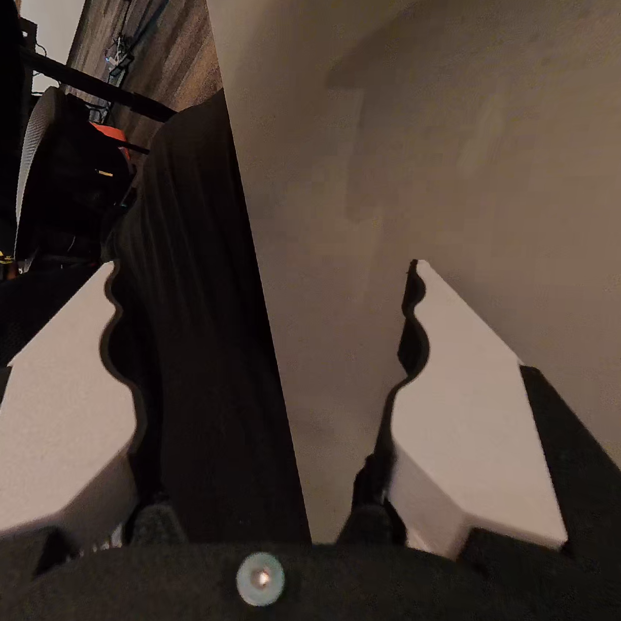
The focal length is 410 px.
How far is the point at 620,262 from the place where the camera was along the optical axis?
4.73 inches

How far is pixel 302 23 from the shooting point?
236 millimetres

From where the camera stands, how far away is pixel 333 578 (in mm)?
51

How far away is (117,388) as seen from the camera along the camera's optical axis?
0.08 metres

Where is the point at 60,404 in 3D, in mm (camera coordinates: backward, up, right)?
(-72, -18, -47)

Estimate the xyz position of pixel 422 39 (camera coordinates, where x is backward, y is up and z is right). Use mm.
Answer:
(-174, 114, 46)

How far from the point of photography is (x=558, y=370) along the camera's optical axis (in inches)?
5.03

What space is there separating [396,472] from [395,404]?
0.49 inches

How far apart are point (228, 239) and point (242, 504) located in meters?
0.18

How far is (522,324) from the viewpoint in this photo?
5.35 inches

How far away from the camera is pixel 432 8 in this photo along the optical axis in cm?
17.1

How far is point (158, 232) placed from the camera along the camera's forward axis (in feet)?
1.17

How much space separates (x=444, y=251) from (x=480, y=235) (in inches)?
0.53

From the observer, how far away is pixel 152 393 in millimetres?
323

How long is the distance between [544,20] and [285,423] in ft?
0.66

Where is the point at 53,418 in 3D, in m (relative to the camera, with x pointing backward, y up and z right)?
(-0.070, -0.019, -0.047)
